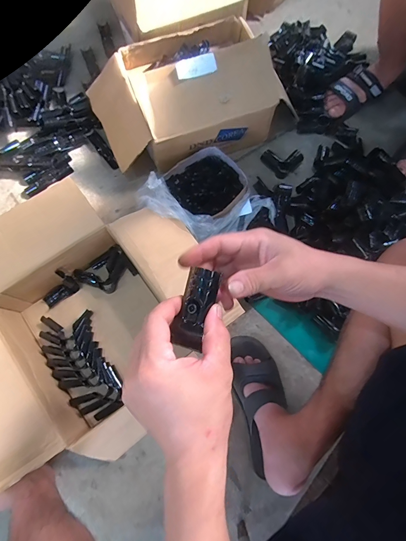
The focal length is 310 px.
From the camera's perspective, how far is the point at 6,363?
53.8 centimetres

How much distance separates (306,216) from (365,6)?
848mm

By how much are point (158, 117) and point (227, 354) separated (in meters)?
0.60

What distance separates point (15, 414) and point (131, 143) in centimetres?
60.2

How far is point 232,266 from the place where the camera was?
14.33 inches

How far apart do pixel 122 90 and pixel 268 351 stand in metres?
0.71

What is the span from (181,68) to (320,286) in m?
0.60

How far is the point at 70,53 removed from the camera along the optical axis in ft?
3.07

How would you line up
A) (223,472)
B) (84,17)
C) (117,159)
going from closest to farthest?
1. (223,472)
2. (117,159)
3. (84,17)

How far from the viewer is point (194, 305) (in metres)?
0.29

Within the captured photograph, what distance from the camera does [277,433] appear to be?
1.757 feet

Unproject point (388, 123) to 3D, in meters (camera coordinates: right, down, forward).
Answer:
(0.503, -0.401, 0.840)

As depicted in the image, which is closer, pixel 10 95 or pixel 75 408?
pixel 75 408

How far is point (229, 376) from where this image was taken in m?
0.26

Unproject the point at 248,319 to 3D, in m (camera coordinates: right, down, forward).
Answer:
(0.104, 0.113, 0.710)

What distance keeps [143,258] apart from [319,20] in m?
1.02

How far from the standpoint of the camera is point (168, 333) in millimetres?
266

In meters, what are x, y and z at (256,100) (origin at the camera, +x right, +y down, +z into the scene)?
(0.124, -0.393, 0.713)

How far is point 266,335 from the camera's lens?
2.317ft

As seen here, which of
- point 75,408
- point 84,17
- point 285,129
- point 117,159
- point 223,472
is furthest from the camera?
point 84,17

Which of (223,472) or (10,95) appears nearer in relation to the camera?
(223,472)

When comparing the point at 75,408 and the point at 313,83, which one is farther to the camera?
the point at 313,83

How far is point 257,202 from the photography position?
0.73 m
